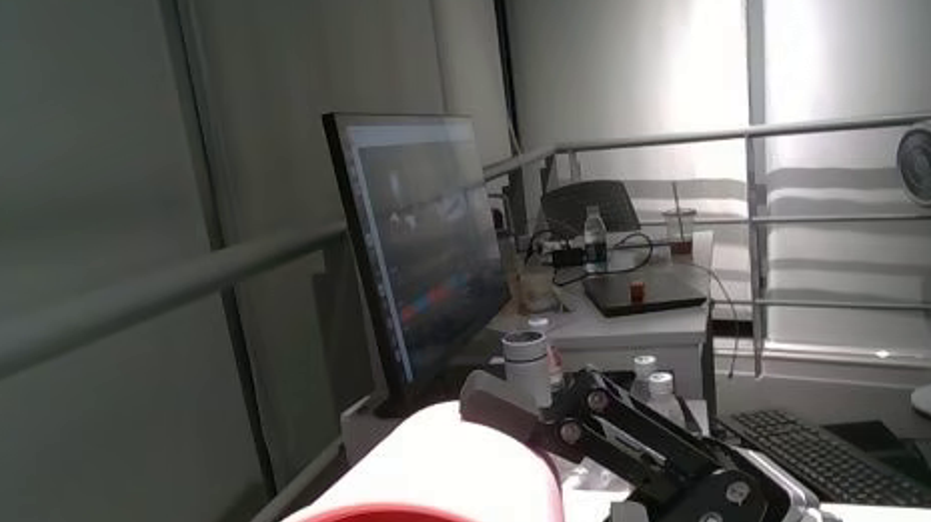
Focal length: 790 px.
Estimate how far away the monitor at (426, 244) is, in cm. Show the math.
Real span ≈ 34.7 cm
Endpoints: (396, 117), (452, 354)
Span in pixels = √((452 - 396)² + (354 - 117)²) = 244 px
Depth = focal length · real span / span in pixels = 790 · 34.7 / 244 = 112.3 cm
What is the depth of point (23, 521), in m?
0.878
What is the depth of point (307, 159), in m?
1.550
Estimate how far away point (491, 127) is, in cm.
287.7
